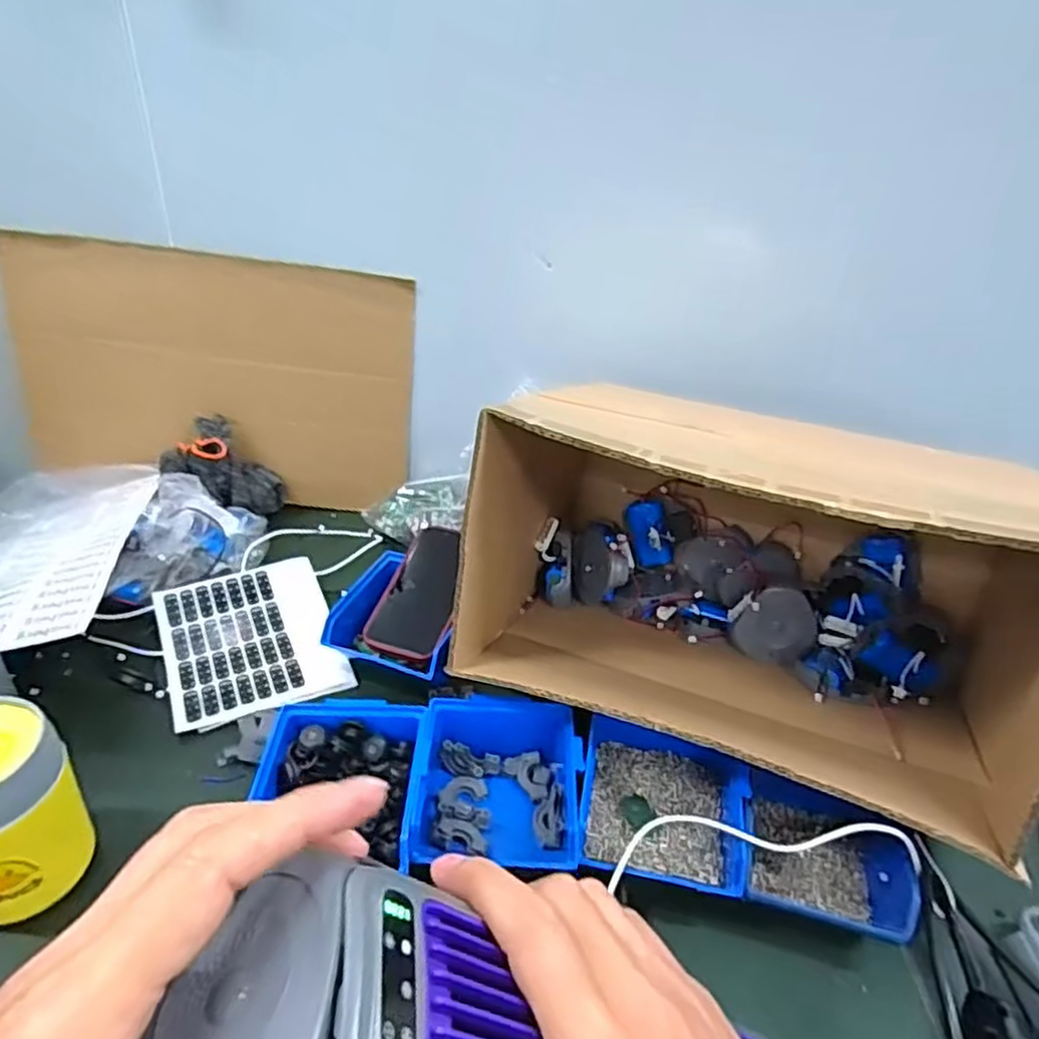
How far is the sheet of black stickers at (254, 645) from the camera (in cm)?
70.7
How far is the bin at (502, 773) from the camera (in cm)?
54.6
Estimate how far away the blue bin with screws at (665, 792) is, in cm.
53.9
